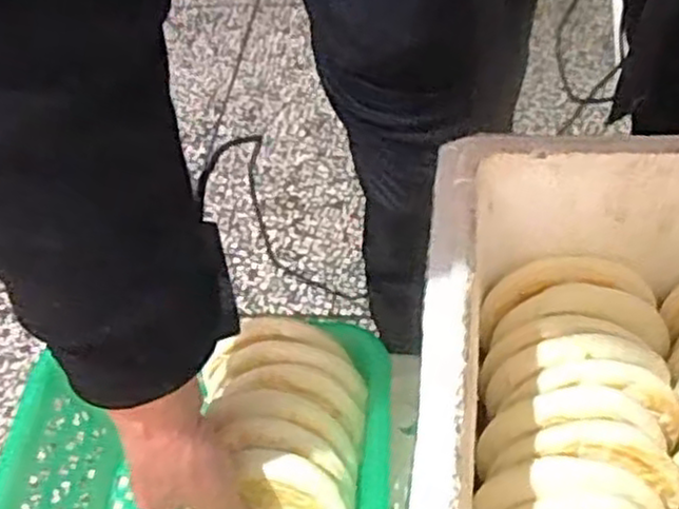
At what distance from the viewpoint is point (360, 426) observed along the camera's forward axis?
530 millimetres

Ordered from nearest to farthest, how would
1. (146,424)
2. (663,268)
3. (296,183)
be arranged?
(146,424) → (663,268) → (296,183)

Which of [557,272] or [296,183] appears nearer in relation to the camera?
[557,272]

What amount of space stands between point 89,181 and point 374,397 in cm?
26.8

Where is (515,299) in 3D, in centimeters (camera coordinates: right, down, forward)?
(12.2, 3.2, 51.6)

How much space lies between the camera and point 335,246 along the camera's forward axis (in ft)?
4.153

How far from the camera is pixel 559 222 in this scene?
49.7 centimetres

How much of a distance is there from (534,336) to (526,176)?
10.4 cm

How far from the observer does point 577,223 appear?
1.623 ft

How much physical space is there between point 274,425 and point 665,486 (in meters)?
0.251

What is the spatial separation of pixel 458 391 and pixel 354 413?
0.184 meters

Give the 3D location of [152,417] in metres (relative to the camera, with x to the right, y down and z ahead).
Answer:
(-0.100, 0.089, 0.410)

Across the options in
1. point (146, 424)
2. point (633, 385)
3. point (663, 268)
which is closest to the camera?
point (146, 424)

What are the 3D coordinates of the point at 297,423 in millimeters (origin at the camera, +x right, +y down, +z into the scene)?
(-27, 115, 508)

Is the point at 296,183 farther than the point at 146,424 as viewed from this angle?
Yes

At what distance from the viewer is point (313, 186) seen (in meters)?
1.366

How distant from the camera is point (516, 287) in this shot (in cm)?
51.9

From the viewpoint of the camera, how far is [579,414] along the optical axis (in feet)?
1.454

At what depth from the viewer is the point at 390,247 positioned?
2.203 feet

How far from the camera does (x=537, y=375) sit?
471 mm

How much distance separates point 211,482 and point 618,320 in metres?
0.285

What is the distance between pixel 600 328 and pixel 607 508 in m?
0.122
